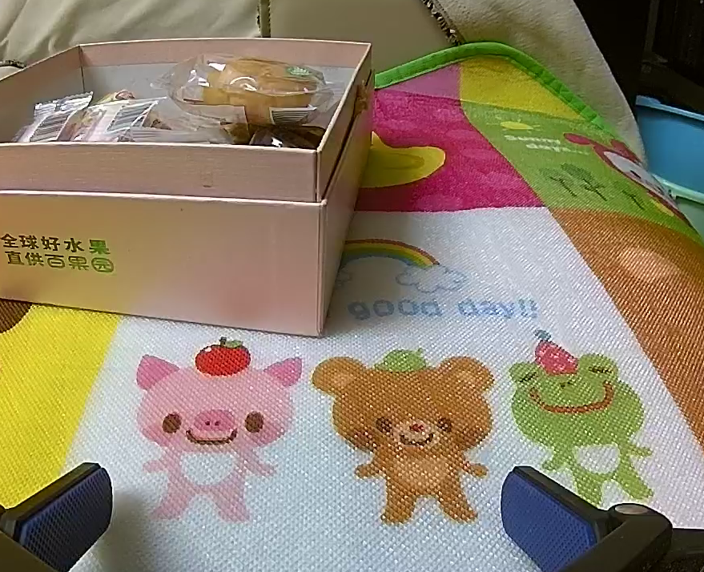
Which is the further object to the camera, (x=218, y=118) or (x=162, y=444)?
(x=218, y=118)

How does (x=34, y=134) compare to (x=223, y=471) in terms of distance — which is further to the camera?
(x=34, y=134)

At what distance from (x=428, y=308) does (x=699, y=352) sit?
110 mm

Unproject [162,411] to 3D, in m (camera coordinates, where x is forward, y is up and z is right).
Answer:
(0.173, -0.038, -0.058)

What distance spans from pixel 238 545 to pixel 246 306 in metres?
0.09

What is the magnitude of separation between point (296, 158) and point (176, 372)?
0.260 feet

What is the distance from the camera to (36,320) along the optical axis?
0.679 ft

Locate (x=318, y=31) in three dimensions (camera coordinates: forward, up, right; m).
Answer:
(0.444, 0.202, -0.024)

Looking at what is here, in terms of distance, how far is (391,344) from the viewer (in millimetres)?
206

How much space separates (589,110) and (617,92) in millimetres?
31

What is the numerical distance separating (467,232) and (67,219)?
174 millimetres

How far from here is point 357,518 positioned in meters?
0.14

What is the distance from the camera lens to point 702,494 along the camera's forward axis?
147 mm

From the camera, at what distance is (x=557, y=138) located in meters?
0.41

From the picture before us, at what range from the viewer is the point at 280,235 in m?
0.18

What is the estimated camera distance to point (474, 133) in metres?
0.41

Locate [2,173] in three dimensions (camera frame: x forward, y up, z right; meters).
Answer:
(0.184, 0.042, -0.123)

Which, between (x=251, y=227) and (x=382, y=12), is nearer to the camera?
(x=251, y=227)

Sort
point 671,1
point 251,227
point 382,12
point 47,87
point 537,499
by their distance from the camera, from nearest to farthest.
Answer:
point 537,499, point 251,227, point 47,87, point 382,12, point 671,1

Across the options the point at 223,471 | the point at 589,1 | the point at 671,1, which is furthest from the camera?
the point at 671,1

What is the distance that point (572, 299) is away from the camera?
232mm

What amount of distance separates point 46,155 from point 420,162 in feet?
0.73

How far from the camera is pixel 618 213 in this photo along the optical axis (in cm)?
30.1
